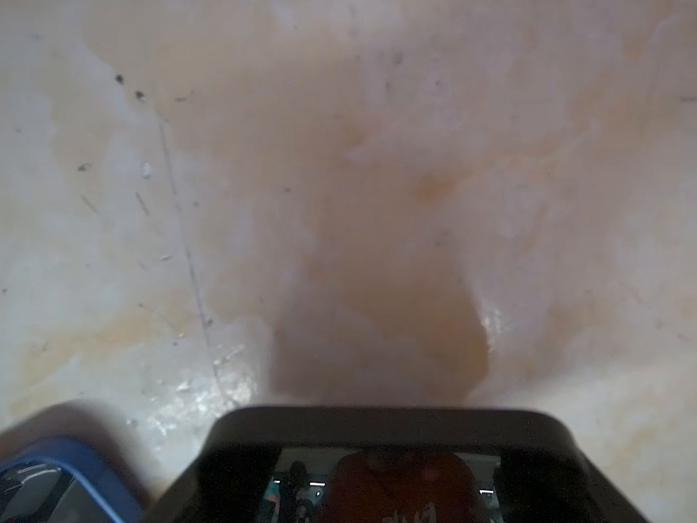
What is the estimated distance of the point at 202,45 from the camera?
0.092m

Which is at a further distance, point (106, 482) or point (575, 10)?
point (106, 482)

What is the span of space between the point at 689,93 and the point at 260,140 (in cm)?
11.9

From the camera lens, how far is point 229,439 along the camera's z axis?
69mm

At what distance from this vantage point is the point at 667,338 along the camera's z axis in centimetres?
11.1

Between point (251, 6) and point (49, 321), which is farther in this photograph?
point (49, 321)

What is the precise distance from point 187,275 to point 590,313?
119mm

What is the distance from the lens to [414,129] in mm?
96

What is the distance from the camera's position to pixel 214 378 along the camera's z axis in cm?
11.5

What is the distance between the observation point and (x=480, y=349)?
0.367ft

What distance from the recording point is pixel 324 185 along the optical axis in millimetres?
100

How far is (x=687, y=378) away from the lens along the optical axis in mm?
114

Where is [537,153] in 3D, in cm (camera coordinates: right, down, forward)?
(5.3, -2.8, 9.7)

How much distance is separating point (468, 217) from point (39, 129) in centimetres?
11.1

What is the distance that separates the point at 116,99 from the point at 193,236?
1.40 inches

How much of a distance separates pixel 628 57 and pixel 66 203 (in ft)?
0.500

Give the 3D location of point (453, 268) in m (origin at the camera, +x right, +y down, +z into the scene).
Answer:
(0.031, 0.002, 0.106)

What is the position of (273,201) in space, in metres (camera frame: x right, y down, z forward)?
(-0.019, -0.015, 0.101)

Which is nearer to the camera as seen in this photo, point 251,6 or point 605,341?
point 251,6

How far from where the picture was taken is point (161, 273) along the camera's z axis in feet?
0.350
